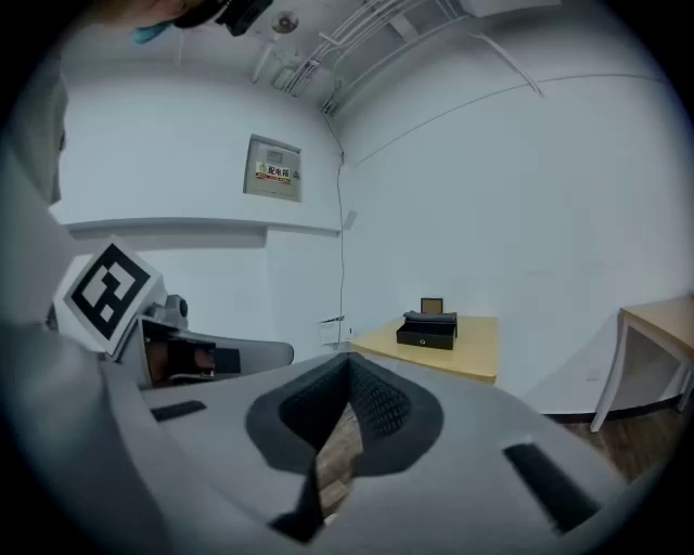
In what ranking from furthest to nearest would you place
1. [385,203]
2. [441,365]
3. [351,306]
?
[351,306] > [385,203] > [441,365]

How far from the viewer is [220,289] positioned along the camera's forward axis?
0.914 m

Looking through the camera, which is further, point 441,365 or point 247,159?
point 247,159

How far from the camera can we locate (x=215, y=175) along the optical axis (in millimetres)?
797

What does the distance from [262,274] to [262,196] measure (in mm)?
559

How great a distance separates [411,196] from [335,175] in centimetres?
81.6

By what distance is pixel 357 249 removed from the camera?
1471 mm

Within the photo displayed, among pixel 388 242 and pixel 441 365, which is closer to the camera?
pixel 441 365

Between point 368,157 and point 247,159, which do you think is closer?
point 247,159

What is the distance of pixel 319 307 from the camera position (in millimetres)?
1322

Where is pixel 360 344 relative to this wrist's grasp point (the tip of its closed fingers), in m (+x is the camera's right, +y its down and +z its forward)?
(0.063, 0.267, 0.596)

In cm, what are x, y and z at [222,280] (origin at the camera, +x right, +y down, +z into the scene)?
(-82.9, 4.4, 92.7)

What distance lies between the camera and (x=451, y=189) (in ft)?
2.845

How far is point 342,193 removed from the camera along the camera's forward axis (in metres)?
1.462

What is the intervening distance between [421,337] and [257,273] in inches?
42.96

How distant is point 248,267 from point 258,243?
0.620 feet

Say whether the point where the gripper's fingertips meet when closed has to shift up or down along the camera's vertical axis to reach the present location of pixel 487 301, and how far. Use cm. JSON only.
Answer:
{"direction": "down", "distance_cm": 11.1}

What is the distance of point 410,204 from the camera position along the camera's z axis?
108.3cm

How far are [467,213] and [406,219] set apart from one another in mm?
422

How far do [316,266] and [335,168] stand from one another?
1008mm

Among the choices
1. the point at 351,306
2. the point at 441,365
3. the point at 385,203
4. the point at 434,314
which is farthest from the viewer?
the point at 351,306

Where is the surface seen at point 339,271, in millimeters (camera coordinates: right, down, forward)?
(-76, -18, 1496)

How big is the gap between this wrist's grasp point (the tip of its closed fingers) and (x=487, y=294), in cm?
104.7

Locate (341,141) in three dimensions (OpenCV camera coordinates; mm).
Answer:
(-80, -1477, 1534)

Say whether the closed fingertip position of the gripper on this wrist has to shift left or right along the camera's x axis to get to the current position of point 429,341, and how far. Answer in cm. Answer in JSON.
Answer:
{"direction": "right", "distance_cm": 32.4}

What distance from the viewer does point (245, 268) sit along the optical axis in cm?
103.4

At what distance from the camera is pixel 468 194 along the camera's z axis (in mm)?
797
